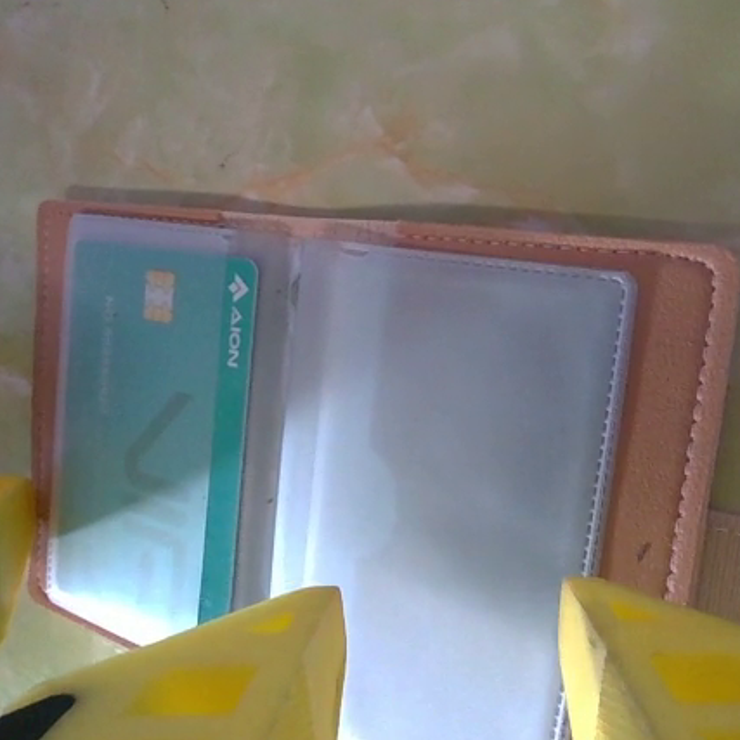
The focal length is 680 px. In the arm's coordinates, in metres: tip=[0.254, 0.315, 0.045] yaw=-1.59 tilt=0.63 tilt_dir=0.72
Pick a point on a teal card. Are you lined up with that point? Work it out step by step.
Teal card: at (158, 318)
Where the gripper would land if it went straight down: (520, 559)
Offset right in the picture ≈ -0.079 m
Offset up in the picture ≈ 0.046 m
Picture right, in the arm's axes = (cos(yaw), sin(yaw)) = (cos(-1.59), sin(-1.59)) = (-0.019, -1.000)
Picture up, in the arm's axes = (-sin(yaw), cos(yaw)) = (1.000, -0.019)
Move = offset right · picture right + offset up · picture up = -0.079 · (-0.019, -1.000) + 0.046 · (1.000, -0.019) = (0.048, 0.078) m
Target = tip + move = (0.254, 0.315) + (0.048, 0.078) = (0.302, 0.393) m
Length of the move = √(0.048² + 0.078²) = 0.092 m
Lined up (within 0.02 m)? 0.092 ≥ 0.02, so no
